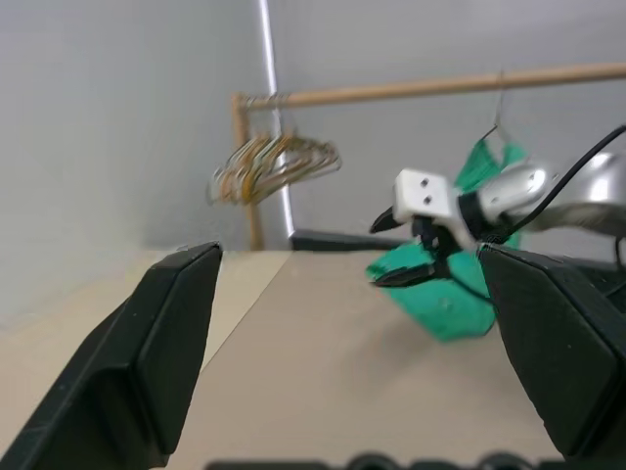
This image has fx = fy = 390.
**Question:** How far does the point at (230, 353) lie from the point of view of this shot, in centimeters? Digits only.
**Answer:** 46.8

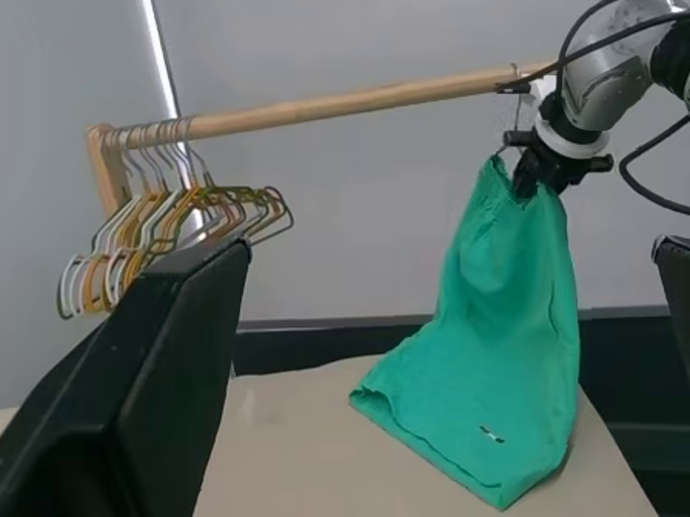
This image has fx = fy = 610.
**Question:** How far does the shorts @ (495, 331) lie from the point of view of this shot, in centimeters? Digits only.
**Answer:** 64.8

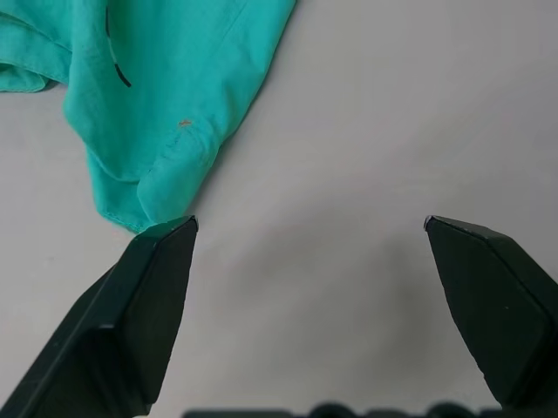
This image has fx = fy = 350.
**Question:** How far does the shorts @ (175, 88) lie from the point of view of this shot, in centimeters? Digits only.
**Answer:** 15.4

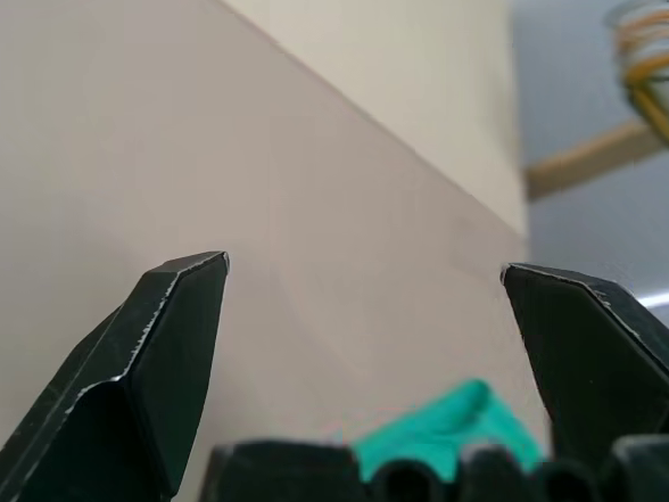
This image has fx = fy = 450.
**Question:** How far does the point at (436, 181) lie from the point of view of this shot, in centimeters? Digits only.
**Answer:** 35.9

